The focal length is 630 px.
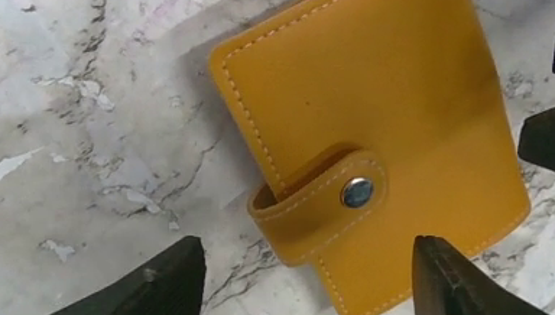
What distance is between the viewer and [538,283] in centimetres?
24.6

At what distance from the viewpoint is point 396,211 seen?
183 millimetres

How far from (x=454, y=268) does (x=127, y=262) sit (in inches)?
3.81

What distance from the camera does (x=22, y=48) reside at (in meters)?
0.149

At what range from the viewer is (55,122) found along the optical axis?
157 mm

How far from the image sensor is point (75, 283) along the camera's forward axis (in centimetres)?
17.3

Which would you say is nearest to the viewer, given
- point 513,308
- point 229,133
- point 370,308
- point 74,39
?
point 513,308

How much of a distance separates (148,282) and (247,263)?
82mm

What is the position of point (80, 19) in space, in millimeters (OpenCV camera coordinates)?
(-45, -32, 151)

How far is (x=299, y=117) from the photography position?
16.2cm

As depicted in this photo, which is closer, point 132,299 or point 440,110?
point 132,299

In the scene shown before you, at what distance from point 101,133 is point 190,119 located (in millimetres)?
22

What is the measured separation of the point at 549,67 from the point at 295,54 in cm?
10.4

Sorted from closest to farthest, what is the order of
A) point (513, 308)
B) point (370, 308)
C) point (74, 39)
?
point (513, 308) → point (74, 39) → point (370, 308)

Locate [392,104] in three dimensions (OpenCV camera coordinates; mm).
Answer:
(32, -14, 170)

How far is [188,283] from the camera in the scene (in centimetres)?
12.6

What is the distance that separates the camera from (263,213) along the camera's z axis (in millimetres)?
167

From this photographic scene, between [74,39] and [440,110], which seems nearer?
[74,39]

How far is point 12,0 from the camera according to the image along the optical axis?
0.145 metres

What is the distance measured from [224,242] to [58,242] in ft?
0.148

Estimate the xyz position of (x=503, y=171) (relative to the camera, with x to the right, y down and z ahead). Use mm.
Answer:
(72, 4, 193)

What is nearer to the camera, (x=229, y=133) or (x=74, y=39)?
(x=74, y=39)
